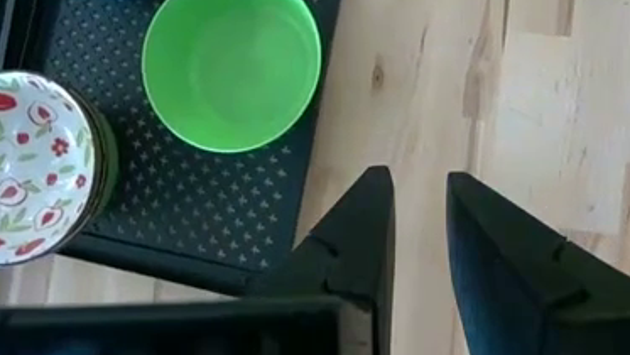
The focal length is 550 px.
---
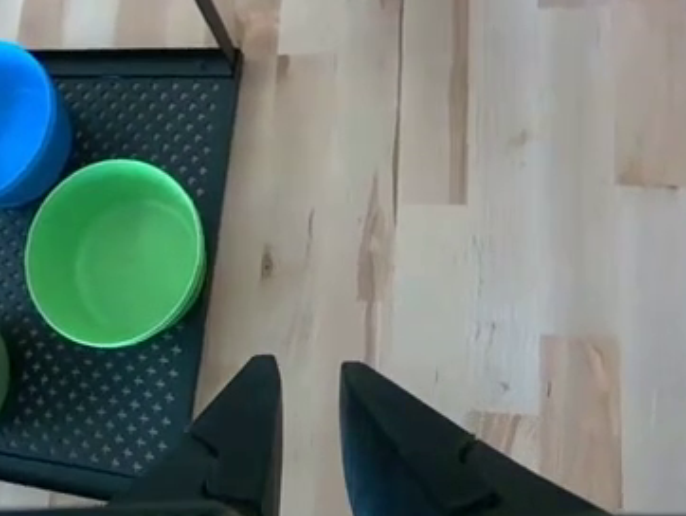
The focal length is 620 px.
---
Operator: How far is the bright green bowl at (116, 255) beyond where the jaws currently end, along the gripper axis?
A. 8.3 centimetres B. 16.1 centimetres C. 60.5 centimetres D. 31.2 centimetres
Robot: D.
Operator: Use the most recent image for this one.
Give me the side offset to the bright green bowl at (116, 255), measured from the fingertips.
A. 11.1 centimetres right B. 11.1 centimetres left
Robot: B.
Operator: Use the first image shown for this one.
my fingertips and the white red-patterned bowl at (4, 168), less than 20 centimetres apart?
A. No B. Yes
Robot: A.
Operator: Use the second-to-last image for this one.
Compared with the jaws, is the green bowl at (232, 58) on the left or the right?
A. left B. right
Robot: A.
